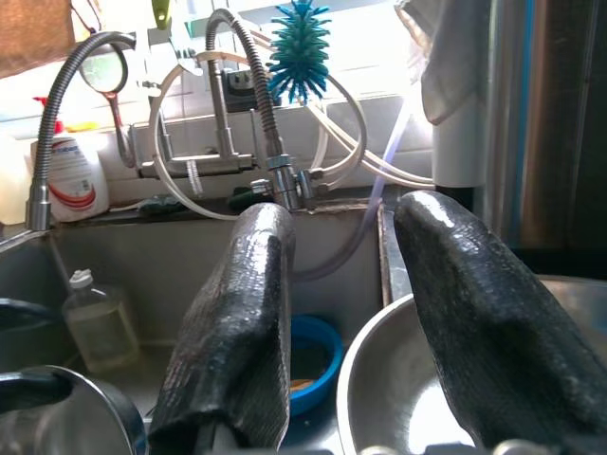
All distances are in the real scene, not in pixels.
| the spot at (55, 245) distance from the spot at (124, 154) | 0.183 m. |
| the spot at (273, 212) depth estimate | 0.086 m. |
| the spot at (55, 245) observed depth | 0.597 m. |
| more distant of the spot at (479, 251) / the spot at (114, 93) | The spot at (114, 93). |
| straight-line distance the spot at (407, 401) to the spot at (479, 251) | 0.140 m. |
